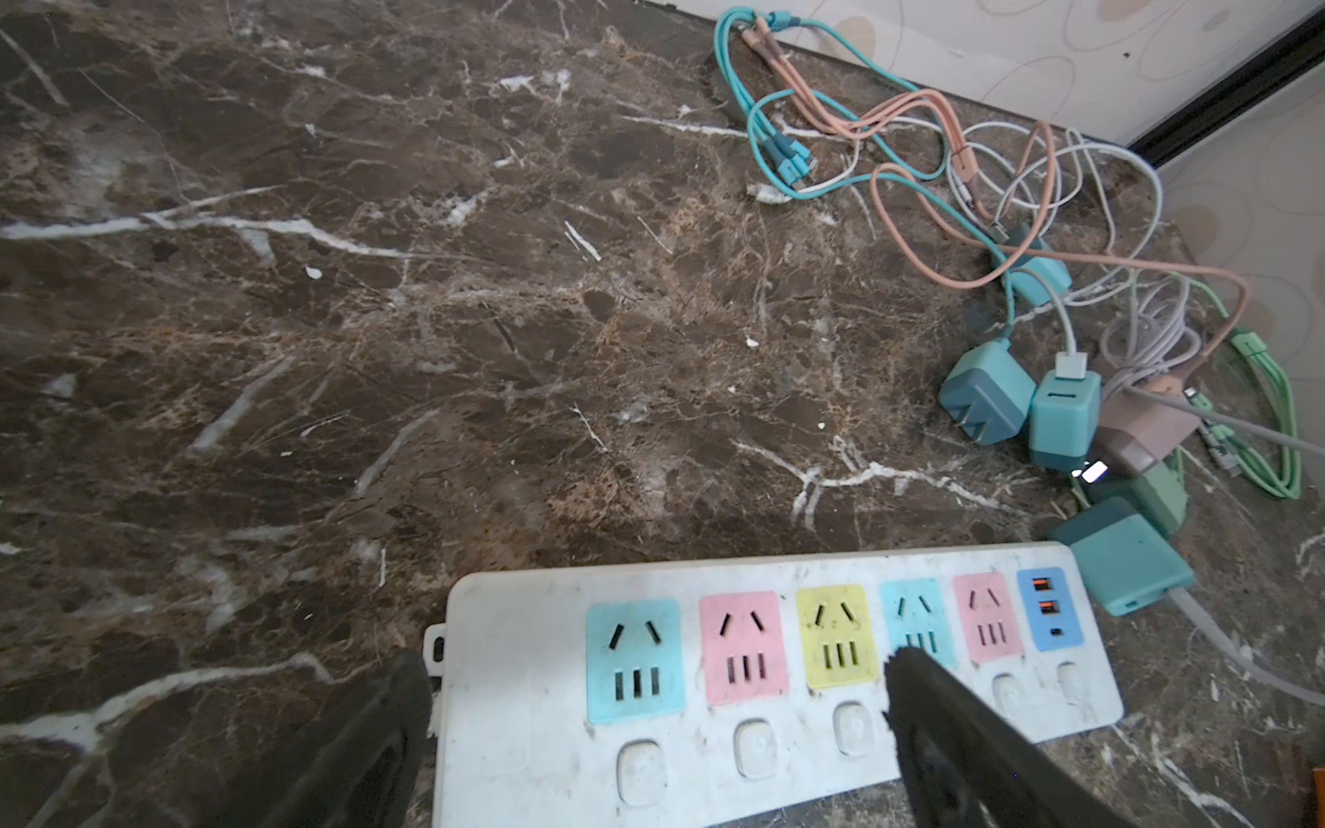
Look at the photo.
The teal plug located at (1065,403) is fixed in place; which horizontal direction should the multicoloured power strip be shifted to reach it? Return JSON. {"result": "right"}
To reach the multicoloured power strip in this image, which way should the teal plug go vertically? Return JSON. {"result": "down"}
When the multicoloured power strip is the comparison point, does the teal plug sit closer to the camera or farther from it? Return JSON. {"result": "farther"}
